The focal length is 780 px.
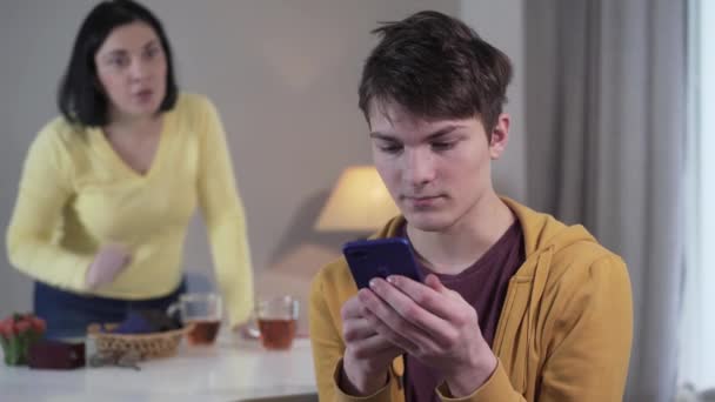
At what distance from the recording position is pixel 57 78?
1854 mm

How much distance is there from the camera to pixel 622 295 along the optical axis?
3.03 ft

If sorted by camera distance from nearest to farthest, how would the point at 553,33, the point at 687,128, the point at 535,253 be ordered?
the point at 535,253
the point at 687,128
the point at 553,33

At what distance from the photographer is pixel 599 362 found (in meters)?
0.89

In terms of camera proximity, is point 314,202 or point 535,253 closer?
point 535,253

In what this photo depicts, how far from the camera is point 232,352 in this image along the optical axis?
5.89ft

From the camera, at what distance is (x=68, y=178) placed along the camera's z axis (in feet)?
5.91

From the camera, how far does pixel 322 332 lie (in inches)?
41.5

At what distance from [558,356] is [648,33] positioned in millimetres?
953

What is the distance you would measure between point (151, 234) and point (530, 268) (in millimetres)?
1155

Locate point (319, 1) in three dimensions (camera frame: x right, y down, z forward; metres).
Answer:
(-0.10, -0.51, 2.00)

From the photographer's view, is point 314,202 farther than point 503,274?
Yes

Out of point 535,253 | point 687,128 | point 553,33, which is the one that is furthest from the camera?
point 553,33

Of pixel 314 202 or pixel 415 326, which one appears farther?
pixel 314 202

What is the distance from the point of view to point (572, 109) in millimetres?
1803

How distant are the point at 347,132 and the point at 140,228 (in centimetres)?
58

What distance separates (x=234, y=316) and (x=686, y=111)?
3.70 ft

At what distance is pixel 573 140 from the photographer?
180 centimetres

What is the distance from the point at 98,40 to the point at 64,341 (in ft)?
2.29

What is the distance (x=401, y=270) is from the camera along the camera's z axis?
81 centimetres

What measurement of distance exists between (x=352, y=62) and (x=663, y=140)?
2.67ft

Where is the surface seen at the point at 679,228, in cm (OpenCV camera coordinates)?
(64, 6, 157)

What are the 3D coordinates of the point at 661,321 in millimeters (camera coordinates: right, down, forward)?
(617, 244, 1591)
